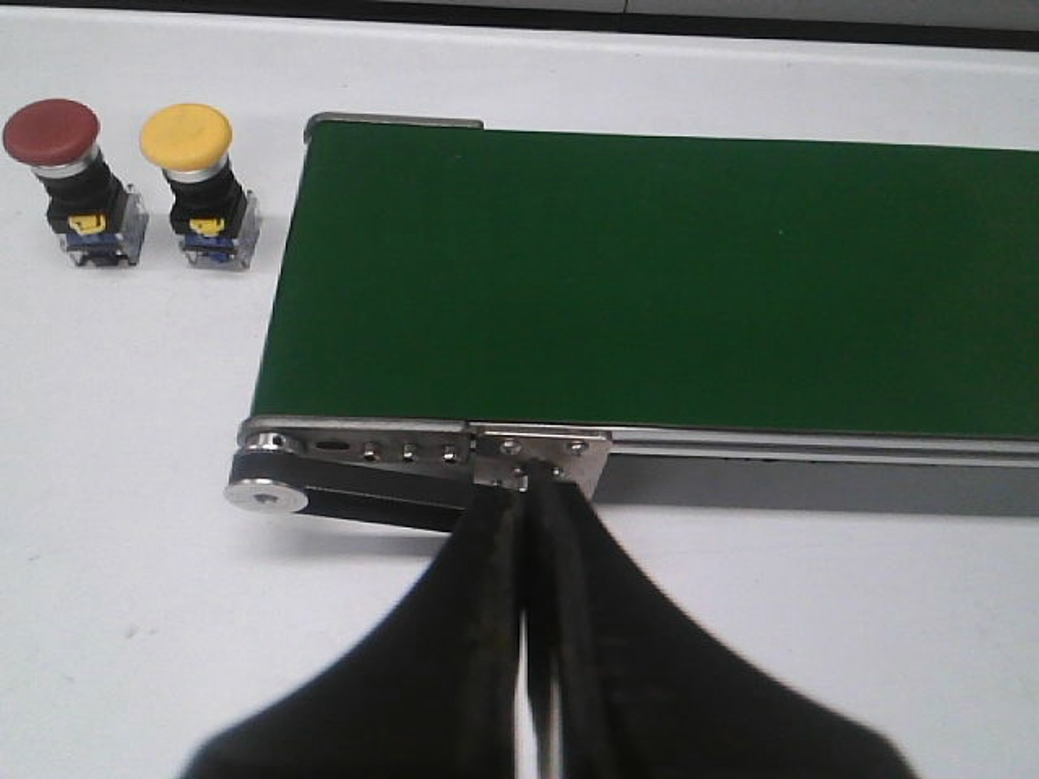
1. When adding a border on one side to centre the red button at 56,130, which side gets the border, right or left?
Left
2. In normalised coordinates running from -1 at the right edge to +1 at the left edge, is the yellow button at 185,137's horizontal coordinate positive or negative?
Positive
